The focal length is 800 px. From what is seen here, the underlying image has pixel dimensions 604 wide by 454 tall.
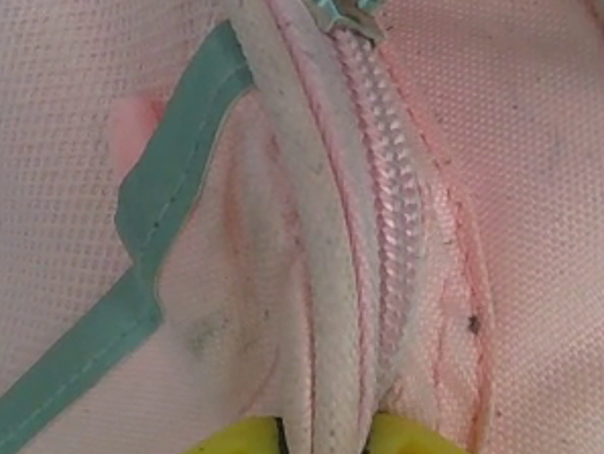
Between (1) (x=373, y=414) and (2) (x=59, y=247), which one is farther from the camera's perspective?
(2) (x=59, y=247)

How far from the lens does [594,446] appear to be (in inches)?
3.66

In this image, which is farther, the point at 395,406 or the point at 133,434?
the point at 133,434

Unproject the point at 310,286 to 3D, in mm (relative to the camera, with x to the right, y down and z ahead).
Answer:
(1, 6, 80)

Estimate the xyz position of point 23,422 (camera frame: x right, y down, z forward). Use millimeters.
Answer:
(-44, 31, 130)

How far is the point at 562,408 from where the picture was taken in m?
0.09

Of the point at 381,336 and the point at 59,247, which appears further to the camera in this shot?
the point at 59,247

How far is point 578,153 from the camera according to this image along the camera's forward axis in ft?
0.31

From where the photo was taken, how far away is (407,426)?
0.09 meters

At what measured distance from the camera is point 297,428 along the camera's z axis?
0.266ft

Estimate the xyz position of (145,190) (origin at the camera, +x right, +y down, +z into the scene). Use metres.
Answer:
(-0.021, -0.005, 0.109)

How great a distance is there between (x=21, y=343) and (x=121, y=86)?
47 mm

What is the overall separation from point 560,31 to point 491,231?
28 millimetres

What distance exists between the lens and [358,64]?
0.288 feet

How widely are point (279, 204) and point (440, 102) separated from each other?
0.089ft

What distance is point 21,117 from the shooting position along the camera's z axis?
12.1 centimetres

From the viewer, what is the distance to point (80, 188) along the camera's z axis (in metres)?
0.12

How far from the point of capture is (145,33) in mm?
106

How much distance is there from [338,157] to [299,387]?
23mm
